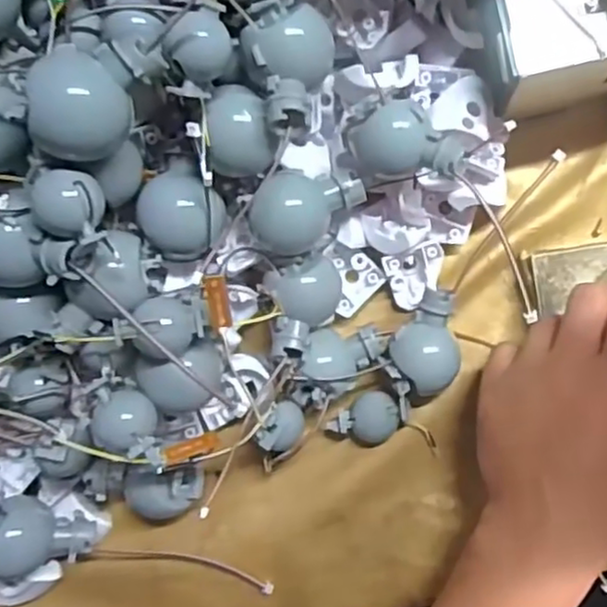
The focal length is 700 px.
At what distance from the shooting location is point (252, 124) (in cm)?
28.0

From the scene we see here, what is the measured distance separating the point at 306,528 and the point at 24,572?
134 millimetres

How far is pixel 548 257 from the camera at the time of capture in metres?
0.323

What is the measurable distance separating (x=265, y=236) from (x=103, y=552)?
193 mm

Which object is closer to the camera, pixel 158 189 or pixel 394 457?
pixel 158 189

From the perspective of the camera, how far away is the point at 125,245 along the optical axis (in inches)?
11.72

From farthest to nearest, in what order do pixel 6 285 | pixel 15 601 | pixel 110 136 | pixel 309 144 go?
pixel 15 601
pixel 309 144
pixel 6 285
pixel 110 136

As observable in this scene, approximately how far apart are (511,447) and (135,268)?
0.169 m

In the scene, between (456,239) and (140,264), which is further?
(456,239)

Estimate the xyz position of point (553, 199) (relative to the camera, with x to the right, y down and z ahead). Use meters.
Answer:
(0.128, -0.053, 0.338)

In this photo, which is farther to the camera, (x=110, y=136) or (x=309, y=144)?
(x=309, y=144)

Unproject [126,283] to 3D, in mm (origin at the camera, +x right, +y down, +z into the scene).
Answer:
(-69, -9, 292)

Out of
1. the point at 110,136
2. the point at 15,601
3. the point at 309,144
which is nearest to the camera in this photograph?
the point at 110,136

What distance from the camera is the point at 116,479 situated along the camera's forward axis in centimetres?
34.8

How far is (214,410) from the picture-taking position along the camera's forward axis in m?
0.365

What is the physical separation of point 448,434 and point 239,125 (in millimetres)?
183

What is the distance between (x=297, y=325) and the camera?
321 mm

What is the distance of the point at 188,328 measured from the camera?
29.7 centimetres

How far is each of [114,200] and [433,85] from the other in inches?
5.95

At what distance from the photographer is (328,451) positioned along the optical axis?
35.8 centimetres

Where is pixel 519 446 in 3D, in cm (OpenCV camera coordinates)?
(8.6, 5.7, 26.8)

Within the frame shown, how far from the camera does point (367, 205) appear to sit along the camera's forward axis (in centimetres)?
33.9

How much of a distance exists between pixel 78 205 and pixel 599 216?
0.796 feet
